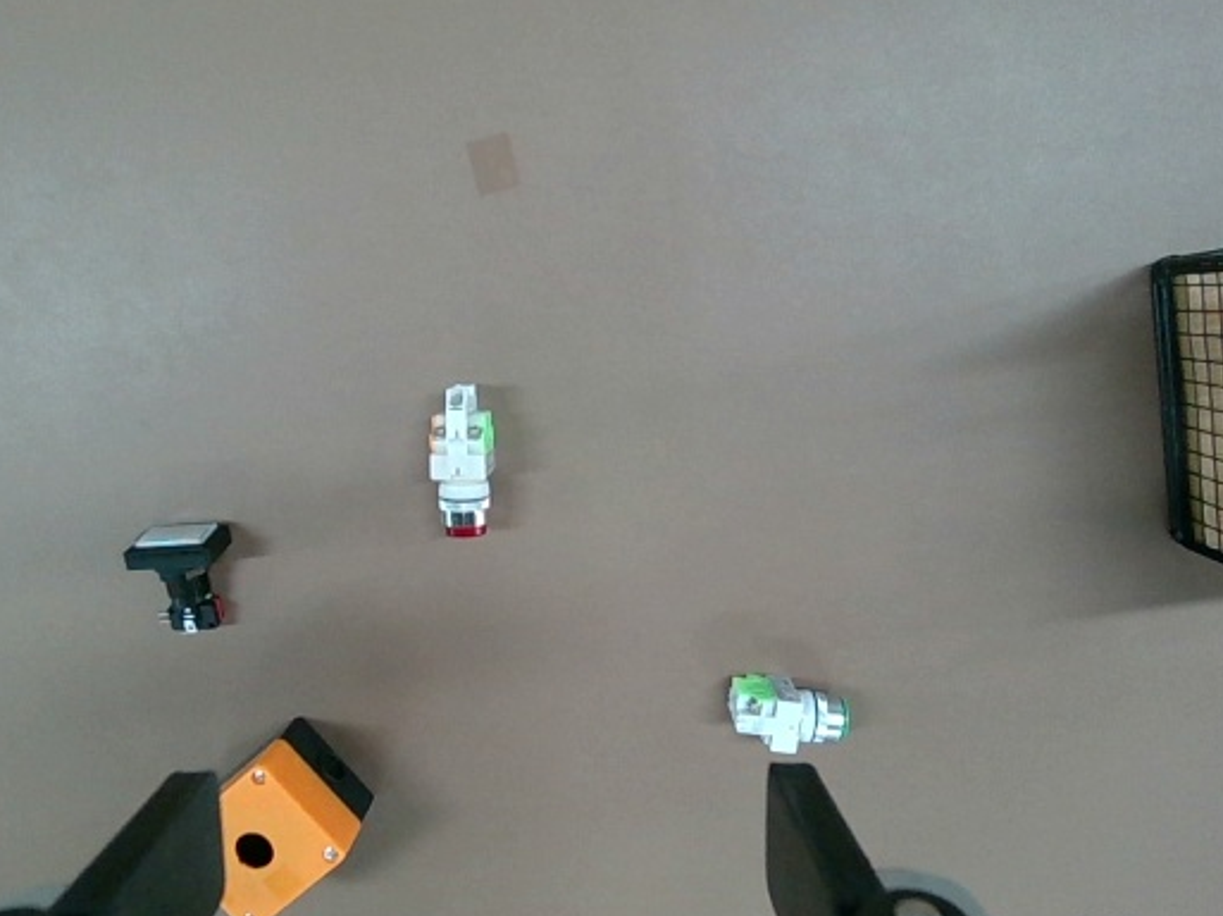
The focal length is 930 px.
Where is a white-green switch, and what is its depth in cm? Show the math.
Location: (792, 714)
Edges: (729, 705), (850, 730)
Span in pixels = √((850 − 729)² + (730 − 705)²) = 124 px
True span ≈ 6.9 cm
Distance from the camera = focal length × true span / span in pixels = 930 × 6.9 / 124 = 51.8 cm
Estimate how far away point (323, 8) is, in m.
0.498
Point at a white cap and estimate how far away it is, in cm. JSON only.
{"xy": [182, 566], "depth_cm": 51.6}
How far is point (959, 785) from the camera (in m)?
0.541
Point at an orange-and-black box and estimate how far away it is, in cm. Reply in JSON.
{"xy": [289, 826], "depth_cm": 50.1}
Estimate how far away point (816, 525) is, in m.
0.524
